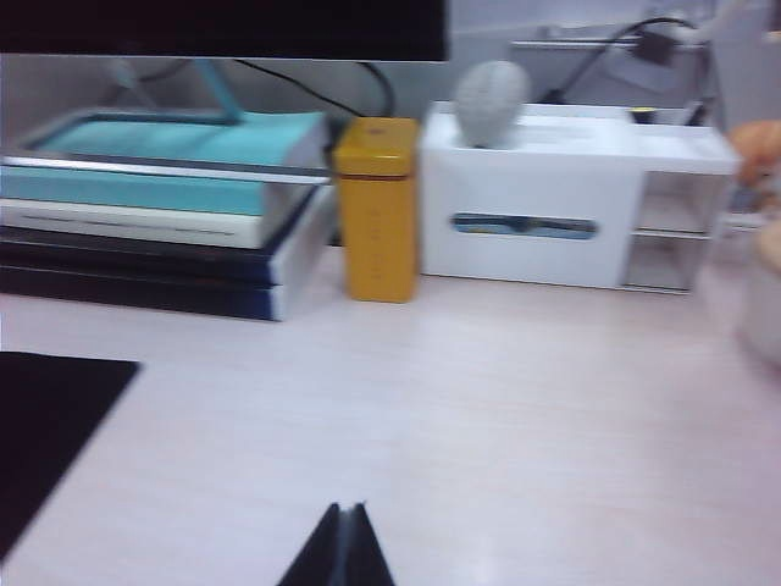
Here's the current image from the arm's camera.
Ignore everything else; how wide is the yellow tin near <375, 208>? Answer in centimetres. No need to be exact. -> The yellow tin near <375, 208> is approximately 6 centimetres in width.
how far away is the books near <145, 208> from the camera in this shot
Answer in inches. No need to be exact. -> The z-distance from the camera to the books near <145, 208> is 19 inches.
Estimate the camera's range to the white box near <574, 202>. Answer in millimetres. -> The depth of the white box near <574, 202> is 443 millimetres.
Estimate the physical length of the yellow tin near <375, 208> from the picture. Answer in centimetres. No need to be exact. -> The real-world length of the yellow tin near <375, 208> comes to approximately 15 centimetres.
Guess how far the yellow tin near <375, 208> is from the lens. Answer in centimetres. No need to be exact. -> Seen from the camera, the yellow tin near <375, 208> lies at a depth of 43 centimetres.
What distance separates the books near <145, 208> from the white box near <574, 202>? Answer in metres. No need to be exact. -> The estimated distance from the white box near <574, 202> to the books near <145, 208> is 0.36 metres.
